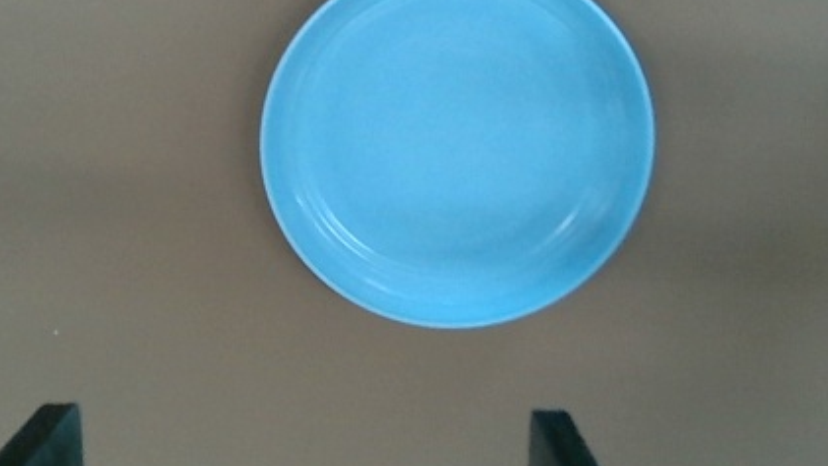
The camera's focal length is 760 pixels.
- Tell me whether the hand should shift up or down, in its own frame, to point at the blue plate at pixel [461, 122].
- up
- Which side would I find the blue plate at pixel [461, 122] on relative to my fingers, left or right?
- right
